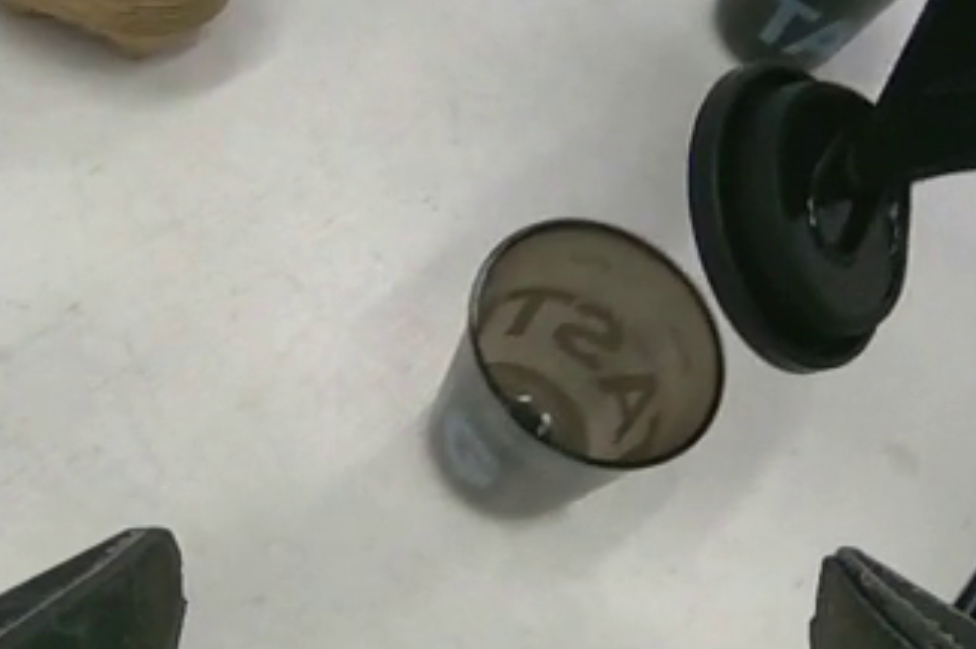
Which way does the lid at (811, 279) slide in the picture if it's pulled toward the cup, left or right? Left
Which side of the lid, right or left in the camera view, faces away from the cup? Right
